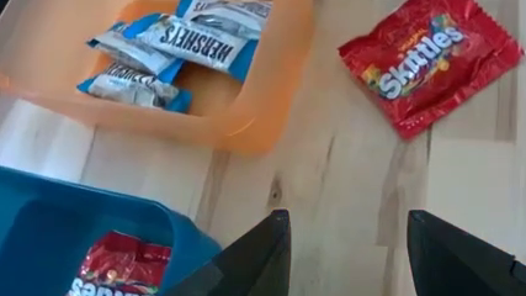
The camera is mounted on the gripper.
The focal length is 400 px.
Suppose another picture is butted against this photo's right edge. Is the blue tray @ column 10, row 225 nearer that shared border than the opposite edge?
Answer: no
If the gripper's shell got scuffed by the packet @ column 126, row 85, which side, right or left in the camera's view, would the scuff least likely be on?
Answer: right
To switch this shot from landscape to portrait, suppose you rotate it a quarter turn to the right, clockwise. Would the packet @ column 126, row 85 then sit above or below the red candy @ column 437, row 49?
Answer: above
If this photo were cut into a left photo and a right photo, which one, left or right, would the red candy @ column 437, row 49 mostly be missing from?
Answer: left
